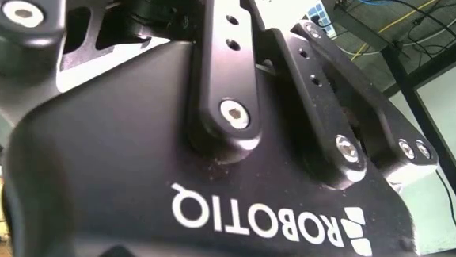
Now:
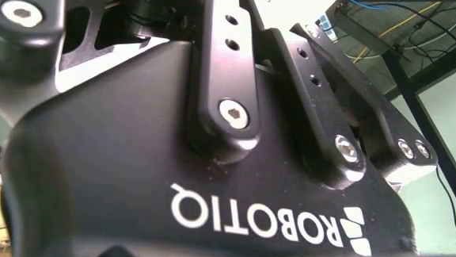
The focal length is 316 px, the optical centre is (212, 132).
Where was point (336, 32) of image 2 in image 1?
[335, 28]
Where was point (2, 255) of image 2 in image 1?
[5, 248]
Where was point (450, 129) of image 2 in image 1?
[448, 125]
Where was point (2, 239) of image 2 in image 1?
[5, 233]
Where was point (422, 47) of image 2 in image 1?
[421, 43]
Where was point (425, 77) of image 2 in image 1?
[424, 73]
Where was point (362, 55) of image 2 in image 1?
[361, 52]
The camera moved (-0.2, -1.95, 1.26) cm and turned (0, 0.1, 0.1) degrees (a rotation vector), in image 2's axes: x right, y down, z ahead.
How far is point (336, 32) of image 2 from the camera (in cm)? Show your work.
Match in image 1: (335, 28)
Lens distortion: small
Corrected for the turn = (335, 28) rotated by (0, -0.1, -0.1) degrees = (334, 28)
Parallax in y = 28 − 32 = -4 px, too small to triangulate
Estimated depth ≈ 128.7 cm
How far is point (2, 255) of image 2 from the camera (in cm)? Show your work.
Match in image 1: (5, 248)
Lens distortion: small
Corrected for the turn = (5, 248) rotated by (0, -0.1, -0.1) degrees = (4, 248)
Parallax in y = 248 − 255 = -7 px, too small to triangulate
Estimated depth ≈ 132.3 cm
